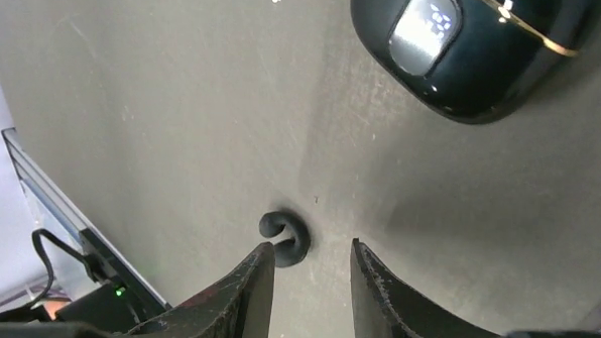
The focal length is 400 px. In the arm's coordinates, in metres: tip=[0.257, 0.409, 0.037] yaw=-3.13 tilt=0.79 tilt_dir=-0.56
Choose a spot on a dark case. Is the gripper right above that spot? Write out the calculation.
Dark case: pixel (474, 30)
Spot straight below the gripper: (346, 227)
Error right in the image ≈ 0.049 m
Error up in the image ≈ 0.080 m
Image right, in the arm's axes = (cos(yaw), sin(yaw)) = (cos(-3.13), sin(-3.13)) = (-1.000, -0.012)
Image up, in the arm's axes = (-sin(yaw), cos(yaw)) = (0.012, -1.000)
Move = error right × image right + error up × image up = 0.049 × (-1.000, -0.012) + 0.080 × (0.012, -1.000) = (-0.048, -0.081) m
New position = tip + move = (0.257, 0.409) + (-0.048, -0.081) = (0.209, 0.328) m
Length of the move = √((-0.048)² + (-0.081)²) = 0.094 m
Lined up (within 0.02 m)? 0.094 ≥ 0.02, so no
